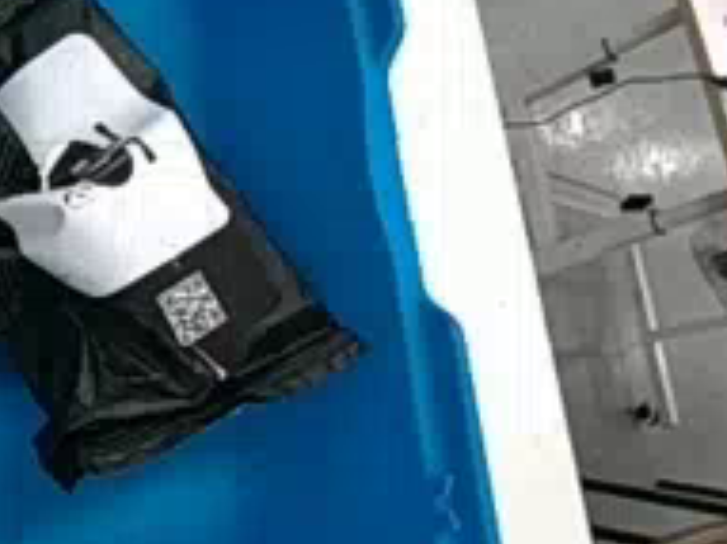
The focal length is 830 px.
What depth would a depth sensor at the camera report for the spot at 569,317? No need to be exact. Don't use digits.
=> Two hundred four centimetres
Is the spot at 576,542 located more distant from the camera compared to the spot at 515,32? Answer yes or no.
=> No
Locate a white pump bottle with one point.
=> No white pump bottle in this image
